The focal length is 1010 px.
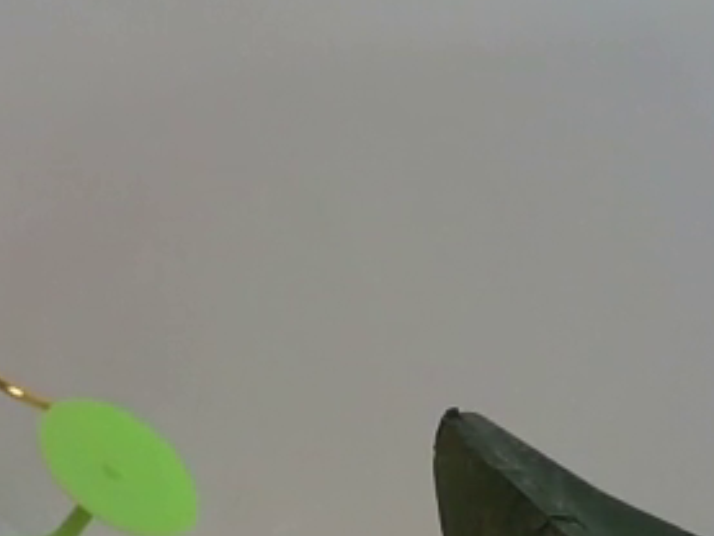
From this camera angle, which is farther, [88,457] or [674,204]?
[674,204]

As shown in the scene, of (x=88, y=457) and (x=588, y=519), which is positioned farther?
(x=88, y=457)

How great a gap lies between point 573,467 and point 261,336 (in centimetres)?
19.2

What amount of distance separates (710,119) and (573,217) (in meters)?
0.080

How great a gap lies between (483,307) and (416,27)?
6.15 inches

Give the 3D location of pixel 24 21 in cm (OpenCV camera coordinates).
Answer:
(-19.4, -14.4, 57.3)

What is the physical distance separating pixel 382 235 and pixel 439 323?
5.9cm

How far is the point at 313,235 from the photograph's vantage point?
57.8 centimetres

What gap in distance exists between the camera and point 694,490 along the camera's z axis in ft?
1.900

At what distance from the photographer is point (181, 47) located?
560mm

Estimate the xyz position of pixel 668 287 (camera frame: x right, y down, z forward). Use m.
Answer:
(0.159, 0.010, 0.549)

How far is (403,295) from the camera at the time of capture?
578 millimetres

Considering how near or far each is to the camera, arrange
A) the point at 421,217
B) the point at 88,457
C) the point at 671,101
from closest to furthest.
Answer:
1. the point at 88,457
2. the point at 671,101
3. the point at 421,217

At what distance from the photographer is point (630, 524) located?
0.338 ft

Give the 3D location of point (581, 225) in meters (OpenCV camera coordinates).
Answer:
(0.115, -0.022, 0.548)

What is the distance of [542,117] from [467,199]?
57mm

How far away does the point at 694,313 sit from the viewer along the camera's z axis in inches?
21.67

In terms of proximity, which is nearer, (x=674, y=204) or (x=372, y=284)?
(x=674, y=204)

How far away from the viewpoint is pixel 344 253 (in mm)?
578

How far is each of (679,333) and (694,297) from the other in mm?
21

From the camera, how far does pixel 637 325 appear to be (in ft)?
1.830

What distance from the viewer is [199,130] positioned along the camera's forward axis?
0.572 m

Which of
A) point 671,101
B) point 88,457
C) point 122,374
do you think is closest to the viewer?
point 88,457
